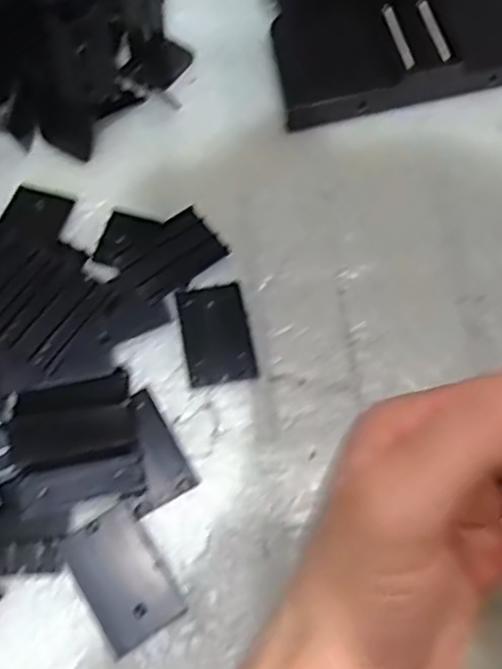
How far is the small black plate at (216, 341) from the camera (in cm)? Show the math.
Endpoints: (207, 287), (225, 383)
Physical size ≈ 5.0 cm
Apparent size = √((225 − 207)² + (383 − 287)²) = 98 px
Focal length ≈ 690 px
Depth = focal length × physical size / apparent size = 690 × 5.0 / 98 = 35.2 cm
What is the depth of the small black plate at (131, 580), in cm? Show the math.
Endpoints: (92, 522), (153, 634)
Physical size ≈ 5.6 cm
Apparent size = √((153 − 92)² + (634 − 522)²) = 128 px
Depth = focal length × physical size / apparent size = 690 × 5.6 / 128 = 30.2 cm
